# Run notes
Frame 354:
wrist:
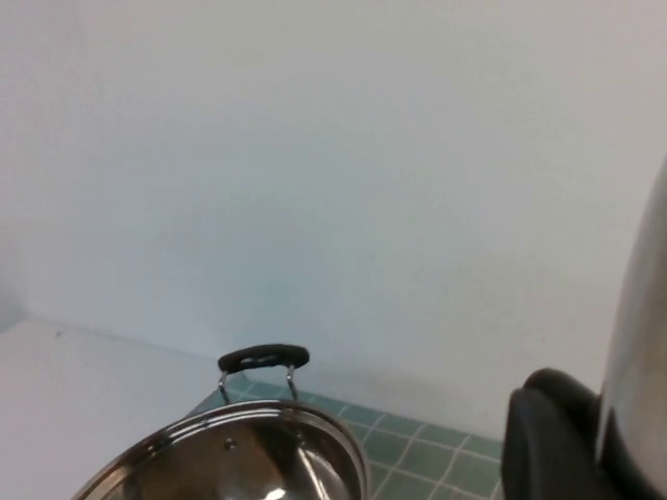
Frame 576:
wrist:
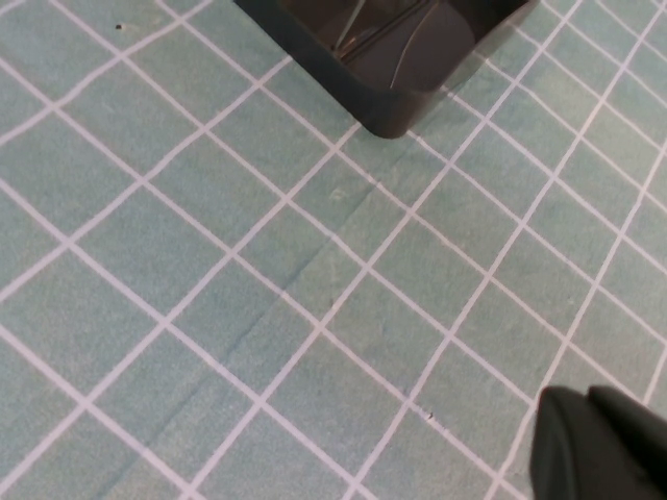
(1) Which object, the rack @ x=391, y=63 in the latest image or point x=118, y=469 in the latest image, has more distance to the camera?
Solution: the rack @ x=391, y=63 in the latest image
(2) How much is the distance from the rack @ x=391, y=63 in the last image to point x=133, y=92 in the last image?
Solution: ~14.2 centimeters
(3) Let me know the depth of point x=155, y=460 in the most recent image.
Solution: ~22.6 centimeters
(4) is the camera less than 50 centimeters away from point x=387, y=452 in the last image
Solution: yes
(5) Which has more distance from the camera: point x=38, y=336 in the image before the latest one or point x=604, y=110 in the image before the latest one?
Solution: point x=38, y=336 in the image before the latest one
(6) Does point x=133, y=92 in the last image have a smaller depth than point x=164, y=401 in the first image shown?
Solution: yes
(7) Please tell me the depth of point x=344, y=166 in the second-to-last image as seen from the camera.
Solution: ~54.8 centimeters
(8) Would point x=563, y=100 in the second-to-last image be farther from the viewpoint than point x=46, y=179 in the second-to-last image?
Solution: no
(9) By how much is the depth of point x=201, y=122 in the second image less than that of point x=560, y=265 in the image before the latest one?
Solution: 18.9 centimeters
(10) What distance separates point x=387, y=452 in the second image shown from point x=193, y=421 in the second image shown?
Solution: ~7.9 centimeters
